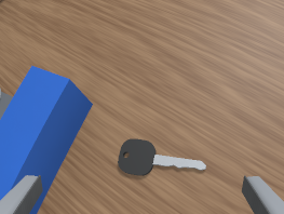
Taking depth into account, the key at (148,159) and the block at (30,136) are 7.2 cm apart.
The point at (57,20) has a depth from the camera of 25.0 cm.
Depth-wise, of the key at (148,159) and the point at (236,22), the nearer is the key at (148,159).
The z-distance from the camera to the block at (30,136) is 16.1 cm.
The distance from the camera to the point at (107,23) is 23.3 cm.
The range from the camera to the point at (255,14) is 20.3 cm.
